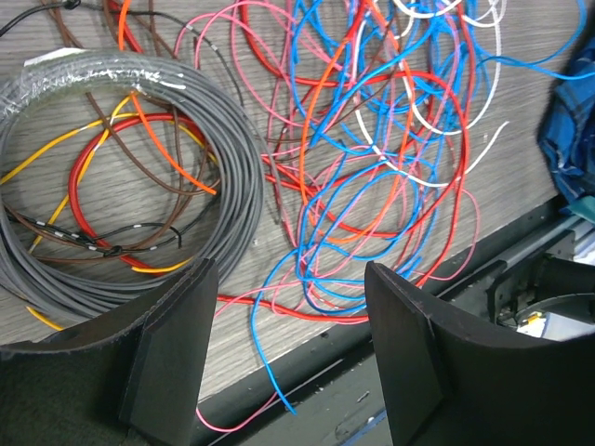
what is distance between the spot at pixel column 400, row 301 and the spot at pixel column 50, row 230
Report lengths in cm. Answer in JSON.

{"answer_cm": 13.5}

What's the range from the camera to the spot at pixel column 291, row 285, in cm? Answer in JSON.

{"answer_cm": 22.7}

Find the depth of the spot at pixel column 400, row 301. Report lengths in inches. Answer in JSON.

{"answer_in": 3.9}

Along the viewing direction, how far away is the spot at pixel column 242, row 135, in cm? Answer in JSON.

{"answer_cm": 17.5}

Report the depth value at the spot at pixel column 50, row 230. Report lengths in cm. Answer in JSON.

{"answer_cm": 14.4}

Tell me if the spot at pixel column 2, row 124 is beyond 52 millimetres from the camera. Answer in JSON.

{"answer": true}

